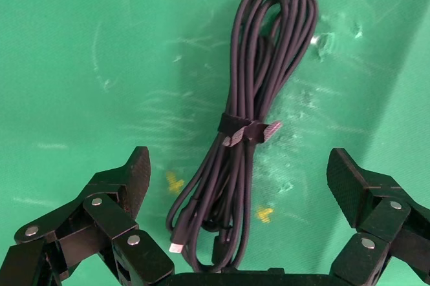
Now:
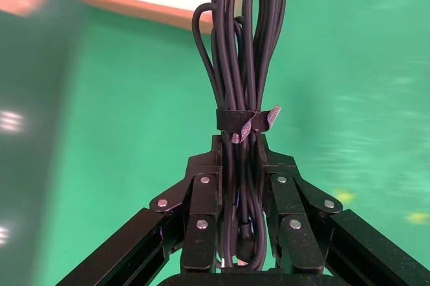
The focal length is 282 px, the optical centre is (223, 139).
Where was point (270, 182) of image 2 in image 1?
on the gripper
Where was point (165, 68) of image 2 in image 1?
out of view
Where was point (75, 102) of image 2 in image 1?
out of view
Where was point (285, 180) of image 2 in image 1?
on the gripper
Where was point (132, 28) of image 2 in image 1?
out of view
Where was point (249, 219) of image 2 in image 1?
moved
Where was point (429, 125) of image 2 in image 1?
[283, 105]
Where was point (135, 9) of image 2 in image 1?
out of view
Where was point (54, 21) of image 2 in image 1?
out of view
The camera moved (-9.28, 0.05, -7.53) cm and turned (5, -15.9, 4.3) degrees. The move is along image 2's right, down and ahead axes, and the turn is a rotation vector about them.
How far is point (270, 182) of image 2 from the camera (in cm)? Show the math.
Match in image 1: it moves with the camera, so can't triangulate
Depth ≈ 12.0 cm
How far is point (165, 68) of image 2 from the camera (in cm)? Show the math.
Match in image 1: out of view, so can't triangulate
Depth ≈ 30.7 cm
